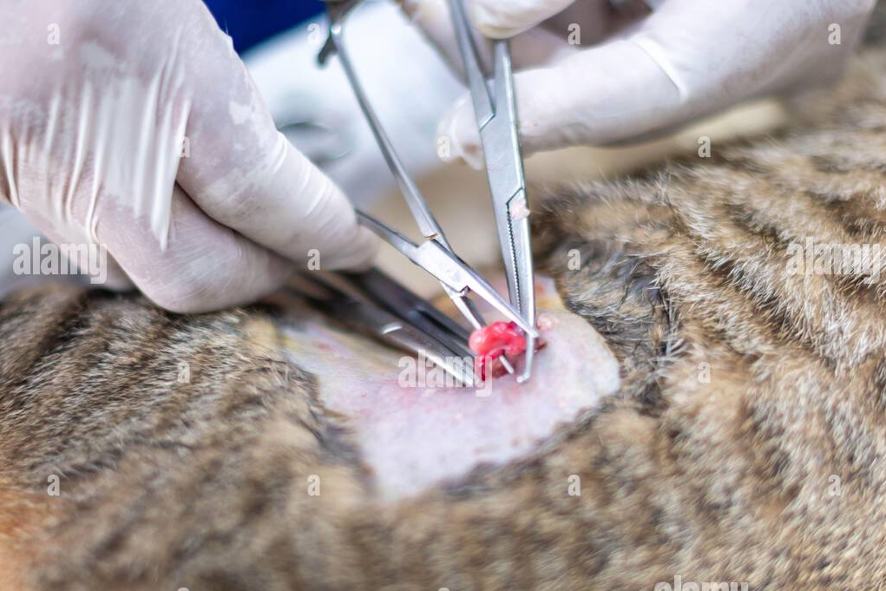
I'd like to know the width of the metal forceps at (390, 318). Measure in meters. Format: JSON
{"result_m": 0.011}
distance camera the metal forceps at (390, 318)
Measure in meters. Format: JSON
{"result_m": 0.198}
